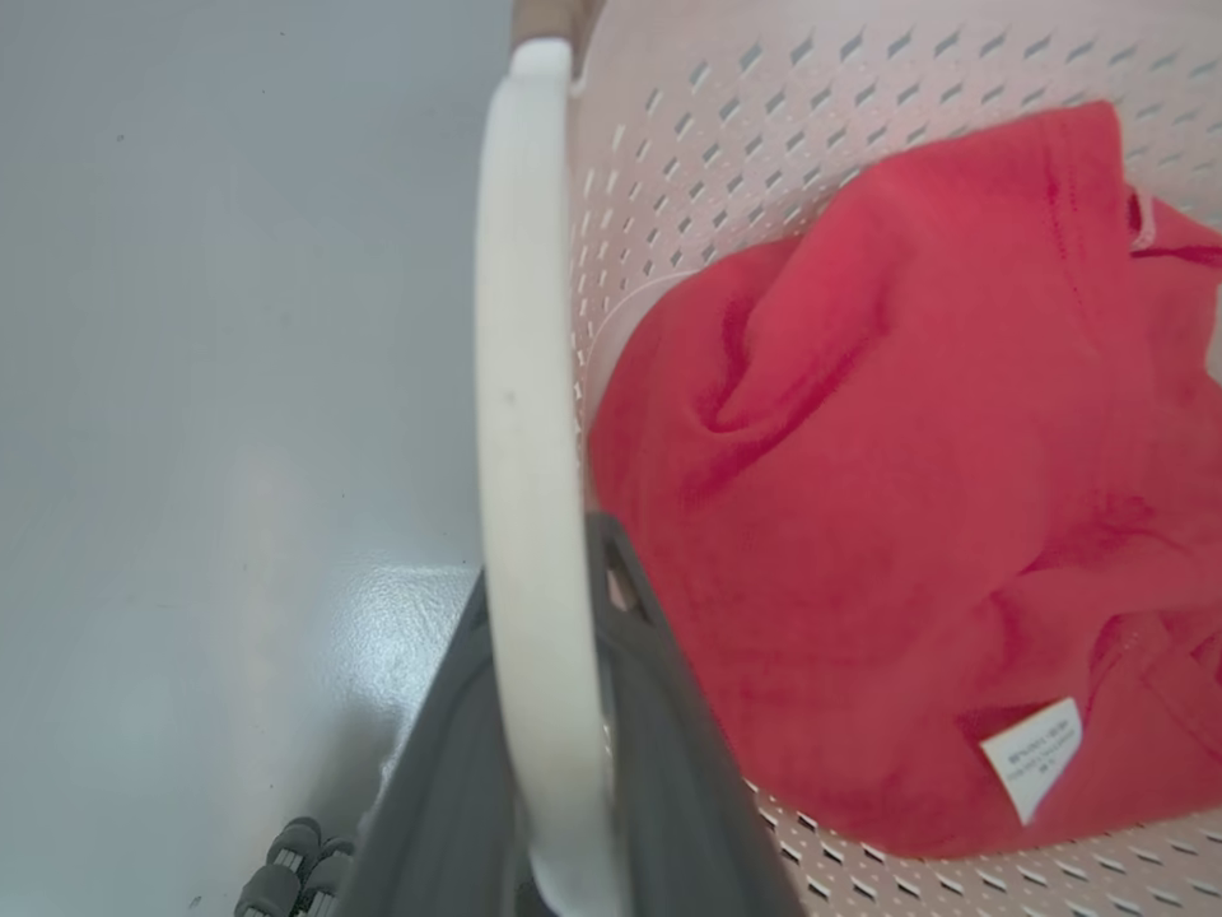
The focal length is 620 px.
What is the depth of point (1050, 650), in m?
0.137
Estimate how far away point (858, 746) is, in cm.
14.0
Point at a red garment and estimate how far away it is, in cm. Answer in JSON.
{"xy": [943, 484], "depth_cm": 13.5}
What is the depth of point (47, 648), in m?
0.289
